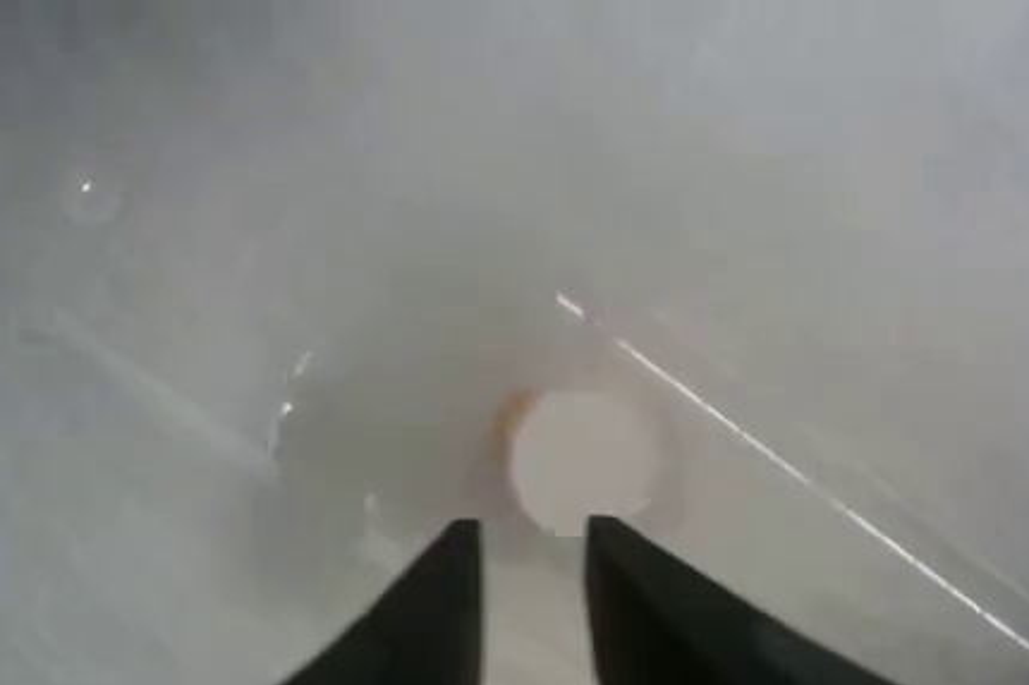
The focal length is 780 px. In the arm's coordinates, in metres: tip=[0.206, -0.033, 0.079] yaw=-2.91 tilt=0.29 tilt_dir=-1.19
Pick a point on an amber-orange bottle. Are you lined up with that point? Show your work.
Amber-orange bottle: pixel (587, 463)
Spot straight below the gripper: (539, 521)
Gap right in the picture ≈ 0.009 m
Gap up in the picture ≈ 0.010 m
Picture right, in the arm's axes = (cos(yaw), sin(yaw)) = (cos(-2.91), sin(-2.91)) = (-0.973, -0.230)
Picture up, in the arm's axes = (-sin(yaw), cos(yaw)) = (0.230, -0.973)
Move = gap right * picture right + gap up * picture up = 0.009 * (-0.973, -0.230) + 0.010 * (0.230, -0.973) = (-0.006, -0.012) m
New position = tip + move = (0.206, -0.033) + (-0.006, -0.012) = (0.200, -0.045) m
Length of the move = sqrt((-0.006)^2 + (-0.012)^2) = 0.013 m
Lined up (within 0.02 m)? 0.013 < 0.02, so yes
